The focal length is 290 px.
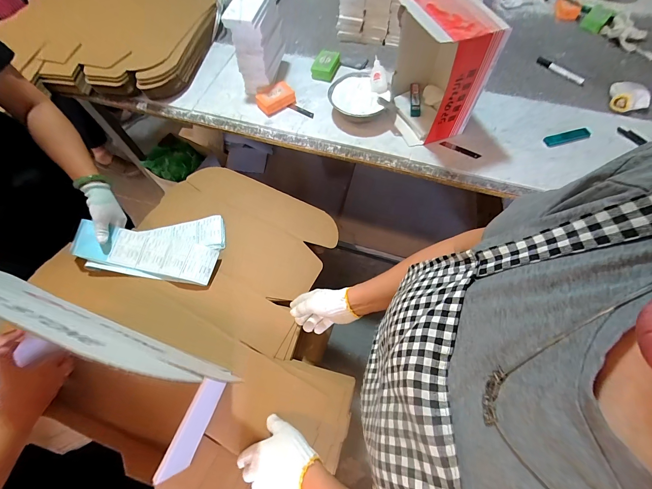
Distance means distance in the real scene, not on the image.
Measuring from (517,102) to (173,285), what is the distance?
3.294 ft

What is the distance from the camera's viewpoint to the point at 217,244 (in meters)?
0.691

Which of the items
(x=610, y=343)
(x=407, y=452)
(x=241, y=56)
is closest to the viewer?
(x=610, y=343)

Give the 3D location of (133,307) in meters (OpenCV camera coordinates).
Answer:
(-0.418, 0.136, 0.640)

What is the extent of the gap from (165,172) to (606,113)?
152.4 cm

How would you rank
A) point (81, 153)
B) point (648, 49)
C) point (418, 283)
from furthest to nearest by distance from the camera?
point (648, 49)
point (81, 153)
point (418, 283)

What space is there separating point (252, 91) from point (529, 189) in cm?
76.6

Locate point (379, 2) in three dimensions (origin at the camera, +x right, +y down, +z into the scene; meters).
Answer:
(0.155, -0.701, 0.849)

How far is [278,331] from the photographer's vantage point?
2.031ft

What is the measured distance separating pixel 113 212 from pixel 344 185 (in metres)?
0.976

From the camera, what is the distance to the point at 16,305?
1.085ft

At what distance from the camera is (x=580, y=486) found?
145 mm

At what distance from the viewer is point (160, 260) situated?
0.673 m

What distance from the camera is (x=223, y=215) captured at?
2.433ft

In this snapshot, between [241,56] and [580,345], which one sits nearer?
[580,345]

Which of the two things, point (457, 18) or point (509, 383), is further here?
point (457, 18)

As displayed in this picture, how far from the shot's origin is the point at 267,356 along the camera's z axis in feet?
1.953

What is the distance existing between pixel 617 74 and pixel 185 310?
4.452ft

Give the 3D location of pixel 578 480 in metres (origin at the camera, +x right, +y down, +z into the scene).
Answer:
(0.128, 0.120, 0.146)

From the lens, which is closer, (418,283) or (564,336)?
(564,336)

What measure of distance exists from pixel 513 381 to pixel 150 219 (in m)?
0.834

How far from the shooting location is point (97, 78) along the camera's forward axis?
0.813m

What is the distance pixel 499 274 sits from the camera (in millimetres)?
235
